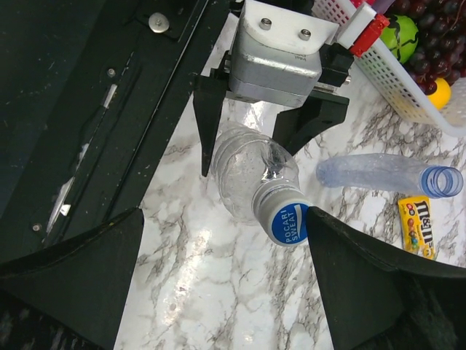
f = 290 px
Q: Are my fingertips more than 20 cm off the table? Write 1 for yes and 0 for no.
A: 1
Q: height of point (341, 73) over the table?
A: 31.0 cm
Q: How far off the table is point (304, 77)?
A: 31.3 cm
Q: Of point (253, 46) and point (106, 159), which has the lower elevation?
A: point (106, 159)
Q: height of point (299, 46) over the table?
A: 31.3 cm
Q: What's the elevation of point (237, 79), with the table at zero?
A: 30.3 cm
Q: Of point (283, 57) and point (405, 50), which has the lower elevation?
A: point (405, 50)
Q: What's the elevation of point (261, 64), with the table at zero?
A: 31.4 cm
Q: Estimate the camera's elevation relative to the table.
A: 43.9 cm
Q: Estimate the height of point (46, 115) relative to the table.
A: 0.0 cm
